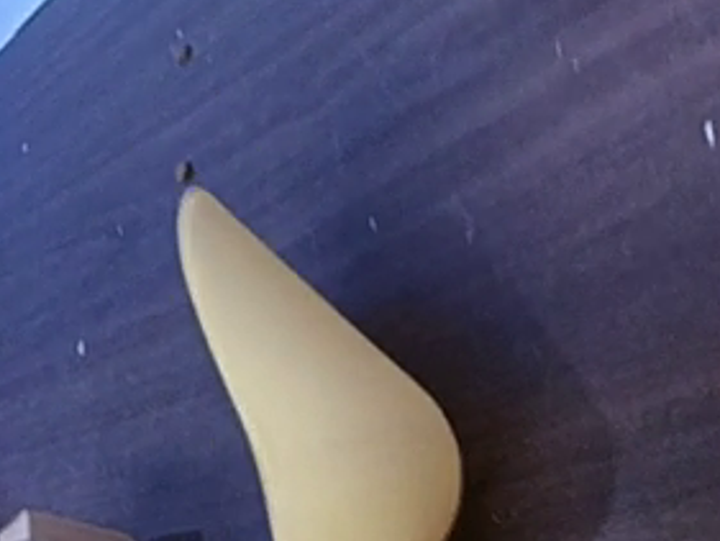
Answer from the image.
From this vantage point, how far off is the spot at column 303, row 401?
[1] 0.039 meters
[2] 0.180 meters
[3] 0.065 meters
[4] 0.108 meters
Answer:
[2] 0.180 meters
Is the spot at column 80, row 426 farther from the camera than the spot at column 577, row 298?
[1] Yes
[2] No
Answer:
[1] Yes
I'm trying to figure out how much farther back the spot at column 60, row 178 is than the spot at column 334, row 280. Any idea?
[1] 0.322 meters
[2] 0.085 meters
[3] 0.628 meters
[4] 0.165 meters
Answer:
[4] 0.165 meters
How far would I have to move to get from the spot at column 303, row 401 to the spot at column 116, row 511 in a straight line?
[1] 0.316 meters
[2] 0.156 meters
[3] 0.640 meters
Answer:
[2] 0.156 meters
